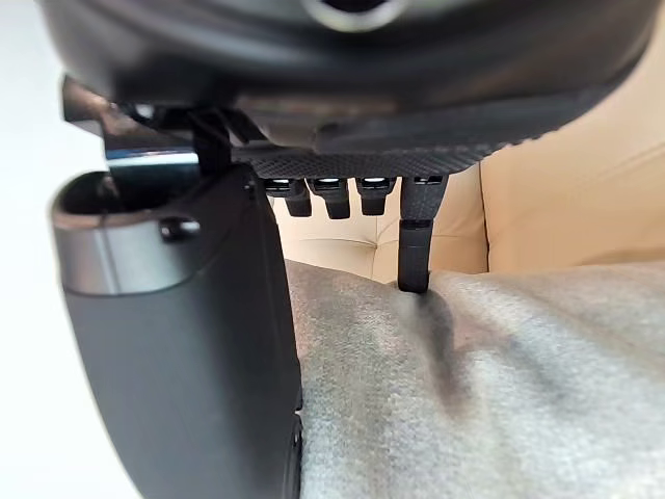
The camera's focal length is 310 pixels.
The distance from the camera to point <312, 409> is 0.095 metres.
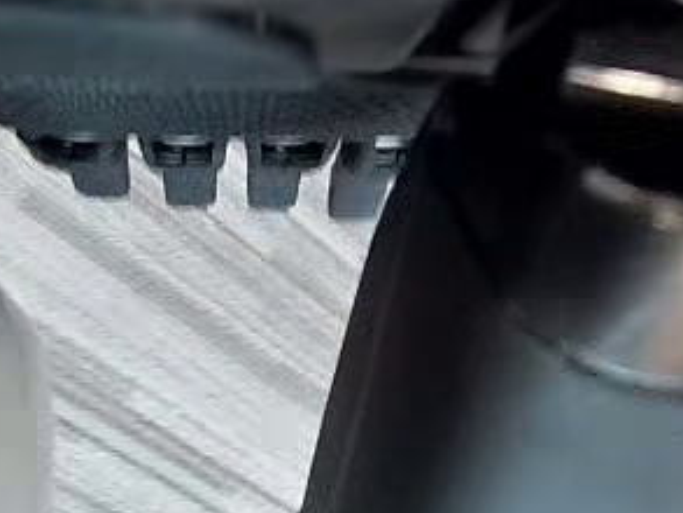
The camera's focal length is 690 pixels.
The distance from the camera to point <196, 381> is 0.619 metres.
